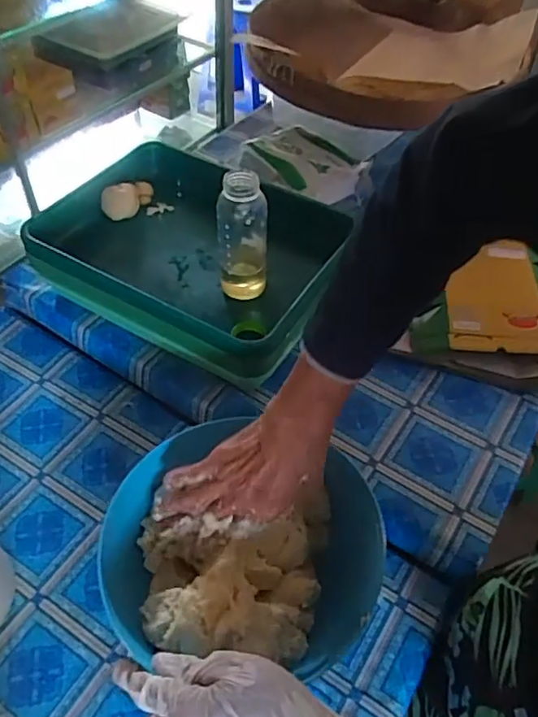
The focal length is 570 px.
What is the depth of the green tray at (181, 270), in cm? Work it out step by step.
Edges: (27, 220), (290, 351)
Actual size ~ 38.4 cm
Apparent size = sqrt((290 - 27)**2 + (351 - 220)**2) = 294 px
Distance from the camera = focal length * actual size / apparent size = 570 * 38.4 / 294 = 74.4 cm
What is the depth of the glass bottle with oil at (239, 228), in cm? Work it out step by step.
Edges: (242, 171), (242, 301)
Actual size ~ 15.3 cm
Apparent size = 301 - 171 = 130 px
Distance from the camera = focal length * actual size / apparent size = 570 * 15.3 / 130 = 67.1 cm
